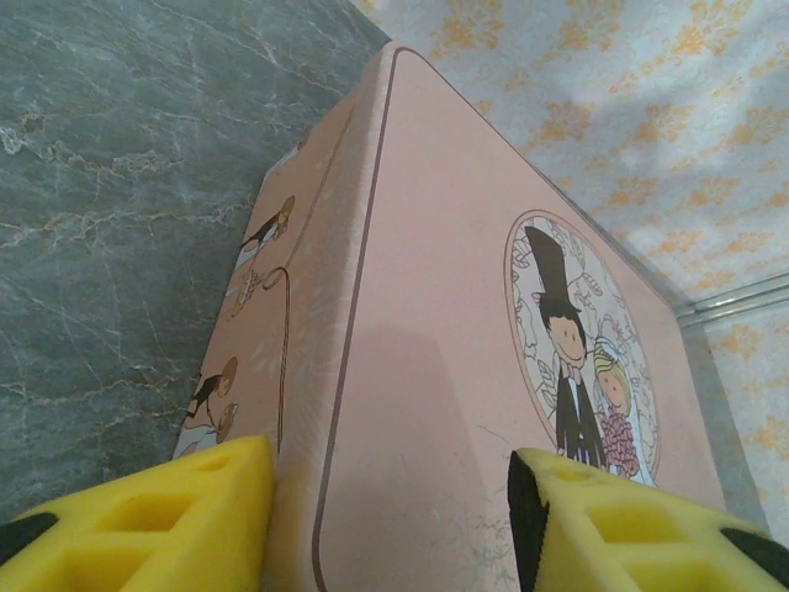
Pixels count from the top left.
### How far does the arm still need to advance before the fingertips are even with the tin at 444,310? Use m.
Around 0.045 meters to go.

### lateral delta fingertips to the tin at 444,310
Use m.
It's 0.013 meters right.

